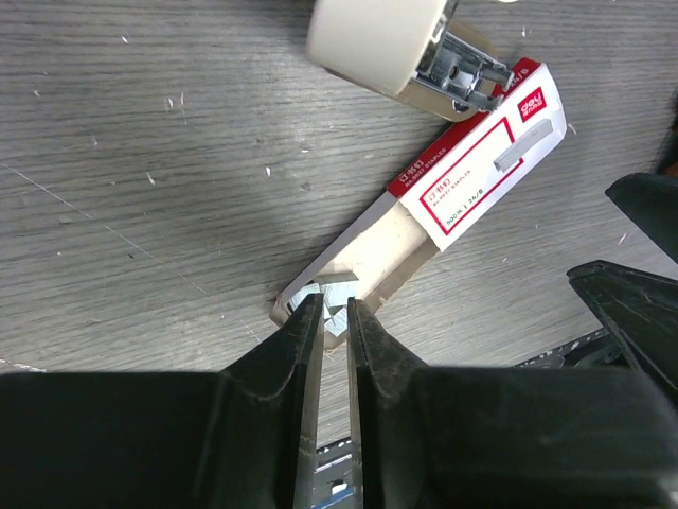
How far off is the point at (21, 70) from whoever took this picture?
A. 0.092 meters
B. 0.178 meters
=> A
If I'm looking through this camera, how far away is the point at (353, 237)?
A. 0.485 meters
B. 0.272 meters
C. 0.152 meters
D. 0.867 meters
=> C
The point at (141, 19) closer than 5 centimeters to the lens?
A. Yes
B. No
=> B
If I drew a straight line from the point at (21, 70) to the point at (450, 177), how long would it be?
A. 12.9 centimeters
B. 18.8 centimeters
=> A
